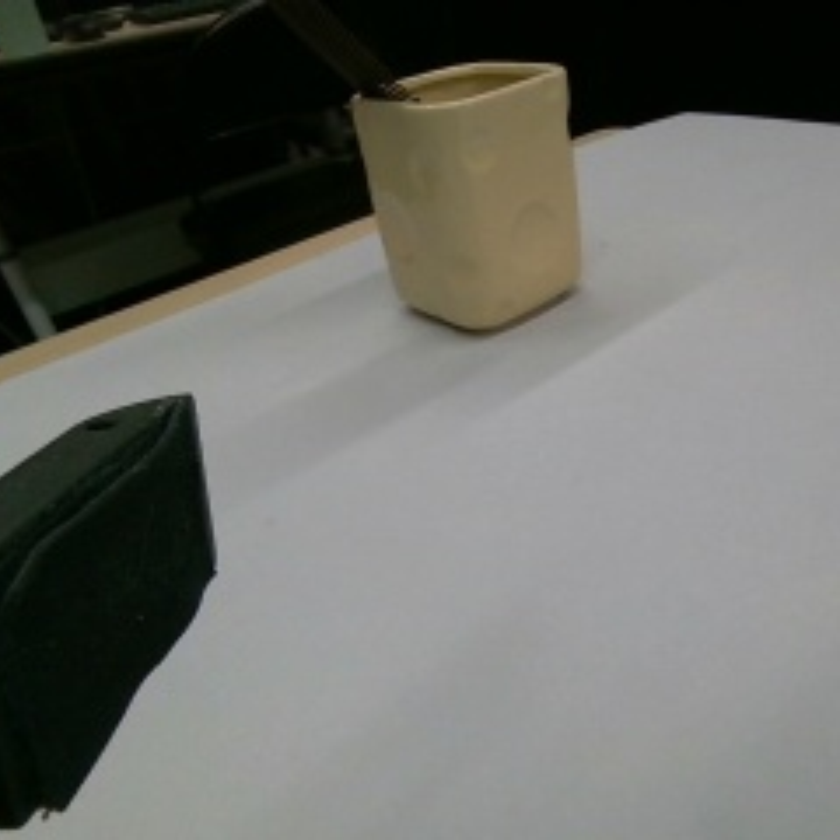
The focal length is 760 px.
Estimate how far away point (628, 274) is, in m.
0.420
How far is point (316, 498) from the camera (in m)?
0.285
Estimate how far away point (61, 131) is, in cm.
155.9
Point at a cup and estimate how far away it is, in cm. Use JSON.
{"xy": [470, 190], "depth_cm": 33.8}
